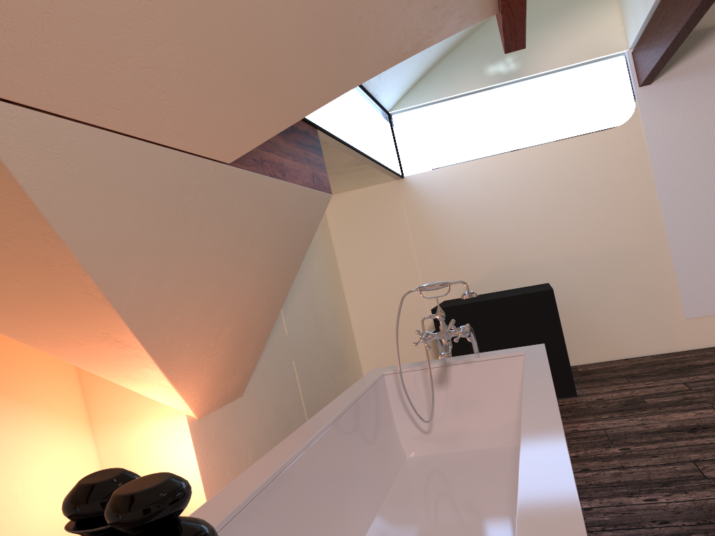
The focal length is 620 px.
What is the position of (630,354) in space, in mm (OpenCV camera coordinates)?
(2317, 521, 5245)

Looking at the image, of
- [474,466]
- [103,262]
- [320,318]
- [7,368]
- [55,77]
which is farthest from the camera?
[320,318]

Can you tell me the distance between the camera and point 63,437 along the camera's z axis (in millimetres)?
2936

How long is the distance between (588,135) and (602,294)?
1.35 meters

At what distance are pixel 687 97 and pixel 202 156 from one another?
14.9 ft

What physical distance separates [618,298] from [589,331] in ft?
1.20

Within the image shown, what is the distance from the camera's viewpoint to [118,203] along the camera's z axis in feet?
5.50

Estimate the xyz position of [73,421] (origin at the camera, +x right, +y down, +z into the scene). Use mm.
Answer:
(-1383, 629, 3014)

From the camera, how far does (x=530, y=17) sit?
5312 millimetres

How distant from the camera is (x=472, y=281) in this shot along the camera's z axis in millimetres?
5530

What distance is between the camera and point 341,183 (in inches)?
206

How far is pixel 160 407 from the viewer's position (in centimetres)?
300

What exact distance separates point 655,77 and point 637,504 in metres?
3.69

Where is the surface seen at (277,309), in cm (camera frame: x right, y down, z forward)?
(-43, 9, 336)

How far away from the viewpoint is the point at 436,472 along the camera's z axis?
2420 millimetres

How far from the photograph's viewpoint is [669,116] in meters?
5.04

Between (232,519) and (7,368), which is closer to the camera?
(232,519)

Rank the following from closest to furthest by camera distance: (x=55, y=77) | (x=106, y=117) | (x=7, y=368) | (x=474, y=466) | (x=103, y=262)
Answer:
(x=55, y=77) → (x=106, y=117) → (x=103, y=262) → (x=474, y=466) → (x=7, y=368)

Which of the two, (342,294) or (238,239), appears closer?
(238,239)

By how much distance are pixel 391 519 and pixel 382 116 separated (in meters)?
4.20

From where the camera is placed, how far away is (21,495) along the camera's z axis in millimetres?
2656

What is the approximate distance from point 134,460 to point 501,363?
1.85 m

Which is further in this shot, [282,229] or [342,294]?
[342,294]
